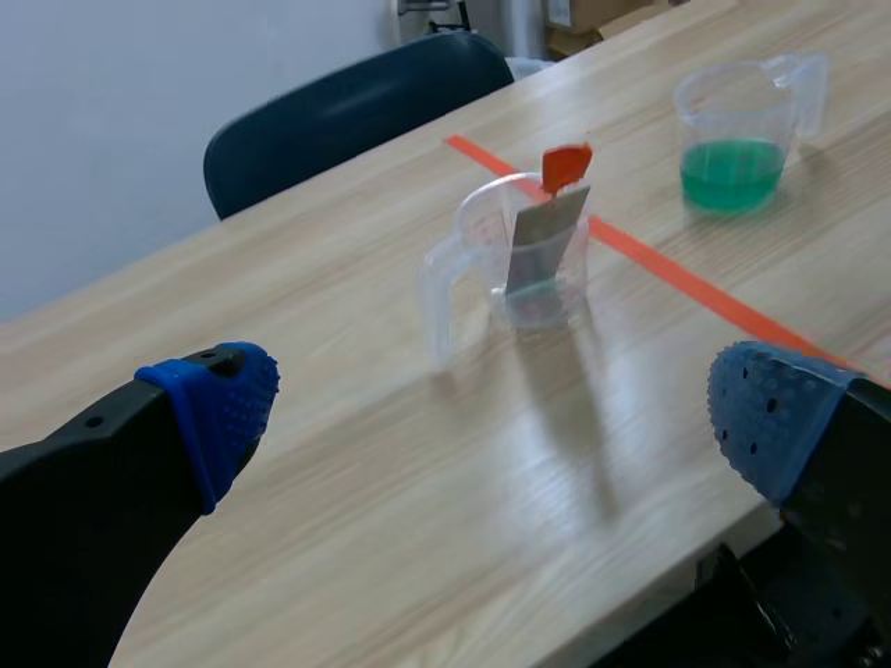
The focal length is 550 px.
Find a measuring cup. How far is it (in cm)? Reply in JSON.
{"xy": [721, 174], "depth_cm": 42.5}
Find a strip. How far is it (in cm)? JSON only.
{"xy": [666, 270], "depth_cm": 41.5}
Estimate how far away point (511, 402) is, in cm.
36.3
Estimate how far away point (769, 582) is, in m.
0.450
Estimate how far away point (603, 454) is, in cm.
32.1
